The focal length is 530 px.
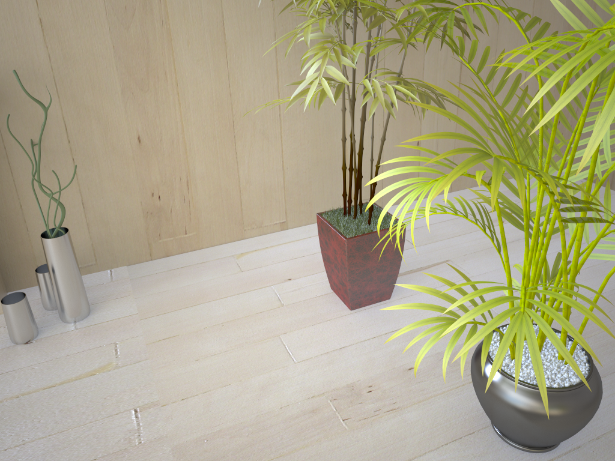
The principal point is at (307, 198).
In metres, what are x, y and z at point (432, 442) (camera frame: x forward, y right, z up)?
(1.17, 0.27, -0.54)

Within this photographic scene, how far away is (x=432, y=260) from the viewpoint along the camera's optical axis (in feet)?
6.19

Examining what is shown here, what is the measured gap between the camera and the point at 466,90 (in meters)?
2.28

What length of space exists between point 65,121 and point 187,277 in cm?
65

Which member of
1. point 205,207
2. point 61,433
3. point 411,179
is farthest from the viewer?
point 205,207

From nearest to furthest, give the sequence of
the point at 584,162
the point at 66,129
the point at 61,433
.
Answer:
the point at 584,162 < the point at 61,433 < the point at 66,129

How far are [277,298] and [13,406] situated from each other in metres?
0.77

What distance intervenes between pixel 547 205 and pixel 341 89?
0.59m

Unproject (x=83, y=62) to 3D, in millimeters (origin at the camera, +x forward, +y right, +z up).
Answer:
(1646, -695, 423)

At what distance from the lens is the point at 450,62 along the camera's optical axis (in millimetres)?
2194

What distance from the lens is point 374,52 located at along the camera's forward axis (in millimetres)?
1469

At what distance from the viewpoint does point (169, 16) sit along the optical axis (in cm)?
170

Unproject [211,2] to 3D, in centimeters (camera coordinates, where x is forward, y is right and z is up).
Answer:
(174, -31, 64)

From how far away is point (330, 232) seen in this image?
1.58m

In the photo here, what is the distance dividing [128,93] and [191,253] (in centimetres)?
63

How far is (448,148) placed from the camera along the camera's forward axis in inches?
92.5

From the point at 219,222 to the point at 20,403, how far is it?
2.95ft

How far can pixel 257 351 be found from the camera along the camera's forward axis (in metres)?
1.47

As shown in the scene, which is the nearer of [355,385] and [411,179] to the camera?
[411,179]

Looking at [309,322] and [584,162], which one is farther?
[309,322]

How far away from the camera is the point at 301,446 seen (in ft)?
3.84

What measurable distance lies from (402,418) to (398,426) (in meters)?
0.03

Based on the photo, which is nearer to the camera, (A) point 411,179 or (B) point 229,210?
(A) point 411,179
